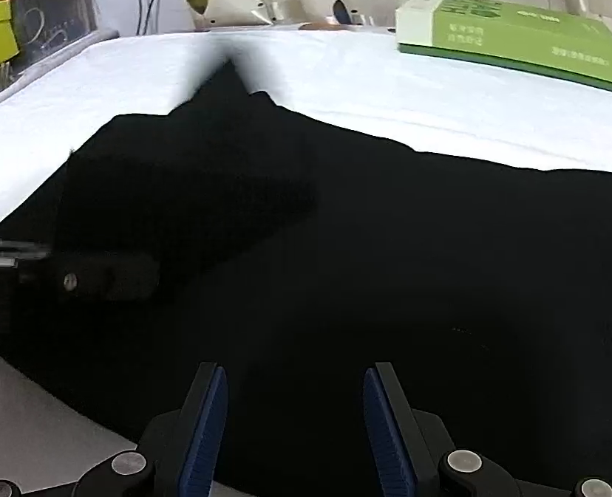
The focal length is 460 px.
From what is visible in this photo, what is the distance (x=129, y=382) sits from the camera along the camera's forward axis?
0.533ft

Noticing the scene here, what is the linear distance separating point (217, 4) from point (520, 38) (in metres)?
0.408

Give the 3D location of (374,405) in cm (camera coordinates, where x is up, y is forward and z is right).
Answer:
(-3.7, 10.2, 1.6)

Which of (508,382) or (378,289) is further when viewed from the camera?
(378,289)

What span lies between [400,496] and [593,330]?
0.119 meters

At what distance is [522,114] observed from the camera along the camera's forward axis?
0.319m

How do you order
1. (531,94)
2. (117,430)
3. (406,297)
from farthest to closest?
(531,94)
(406,297)
(117,430)

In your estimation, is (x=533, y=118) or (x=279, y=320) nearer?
(x=279, y=320)

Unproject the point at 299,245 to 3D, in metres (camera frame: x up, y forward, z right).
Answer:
(0.001, 0.203, -0.003)

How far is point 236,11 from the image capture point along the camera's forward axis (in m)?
0.572

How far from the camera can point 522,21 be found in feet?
1.248

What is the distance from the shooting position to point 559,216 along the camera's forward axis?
195 millimetres

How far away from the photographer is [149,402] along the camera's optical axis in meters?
0.156

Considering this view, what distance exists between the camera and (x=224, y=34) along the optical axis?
531 millimetres

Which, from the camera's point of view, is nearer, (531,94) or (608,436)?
(608,436)

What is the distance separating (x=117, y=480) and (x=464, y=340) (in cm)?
12.8

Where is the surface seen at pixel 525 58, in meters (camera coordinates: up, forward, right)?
(0.185, 0.379, 0.213)

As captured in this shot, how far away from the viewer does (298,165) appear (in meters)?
0.245

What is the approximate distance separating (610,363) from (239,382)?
0.455 feet

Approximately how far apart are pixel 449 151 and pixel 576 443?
20.3cm

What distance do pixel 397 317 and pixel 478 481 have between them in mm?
102

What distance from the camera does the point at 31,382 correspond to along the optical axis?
0.561 feet

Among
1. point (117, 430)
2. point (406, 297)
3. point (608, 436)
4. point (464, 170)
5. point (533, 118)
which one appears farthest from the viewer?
point (533, 118)
